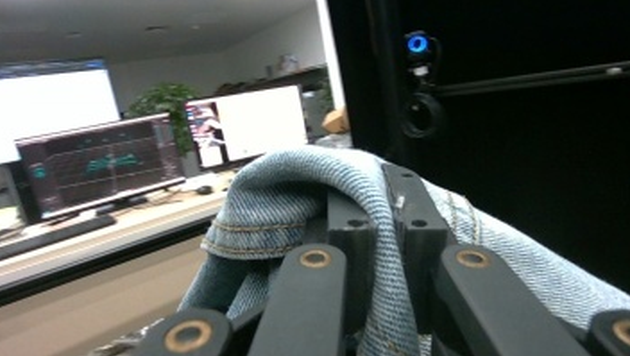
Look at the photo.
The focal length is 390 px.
How far is point 77,240 from me, looking through this camera (m)? Return JSON.
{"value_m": 1.41}

What's the camera's distance to point 446,27 (m)? Return JSON.
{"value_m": 1.29}

What's the distance from my viewpoint to point 387,9 (m)? Return JSON.
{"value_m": 1.37}

depth from camera for point 548,25
(Unit: m) Return JSON.
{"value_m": 1.04}

